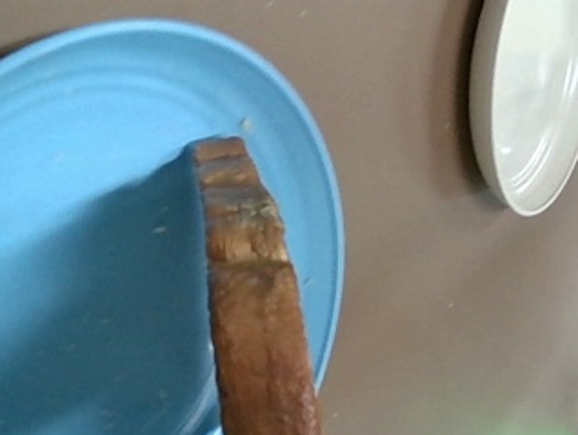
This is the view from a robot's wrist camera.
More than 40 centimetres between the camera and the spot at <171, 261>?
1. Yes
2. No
2.
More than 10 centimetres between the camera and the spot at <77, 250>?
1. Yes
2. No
1.
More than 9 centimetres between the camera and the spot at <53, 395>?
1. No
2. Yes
2.
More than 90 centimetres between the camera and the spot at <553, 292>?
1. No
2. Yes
1.
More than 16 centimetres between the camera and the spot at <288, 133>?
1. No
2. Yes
2.
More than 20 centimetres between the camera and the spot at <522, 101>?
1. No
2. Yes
2.
